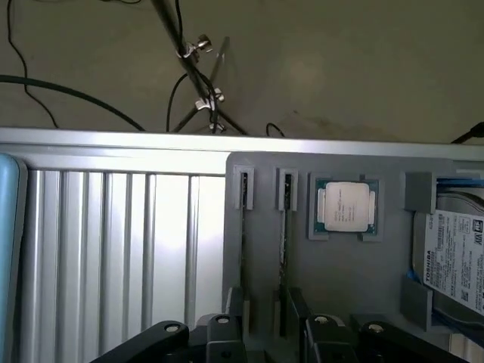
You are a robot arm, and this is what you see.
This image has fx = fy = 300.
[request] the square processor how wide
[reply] 0.051 m wide.
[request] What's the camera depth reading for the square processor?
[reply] It's 0.253 m away.
